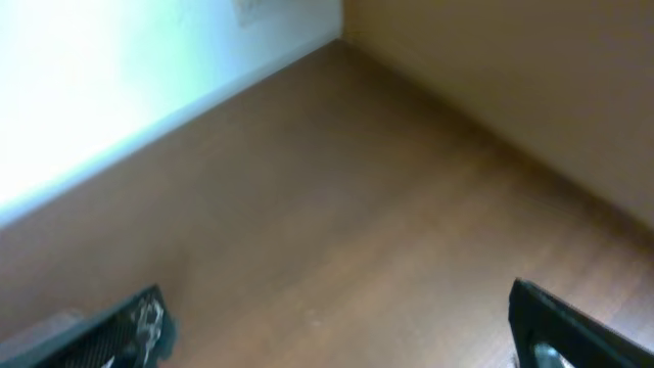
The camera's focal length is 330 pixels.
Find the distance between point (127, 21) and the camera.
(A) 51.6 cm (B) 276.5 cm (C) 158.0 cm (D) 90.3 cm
(A)
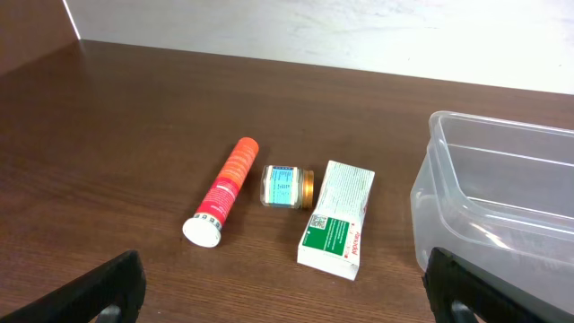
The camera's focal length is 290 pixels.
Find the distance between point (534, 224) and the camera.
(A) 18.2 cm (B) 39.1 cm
(A)
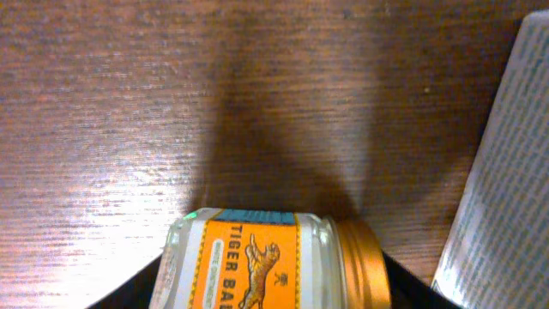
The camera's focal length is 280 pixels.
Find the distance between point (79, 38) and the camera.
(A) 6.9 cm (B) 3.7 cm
(A)
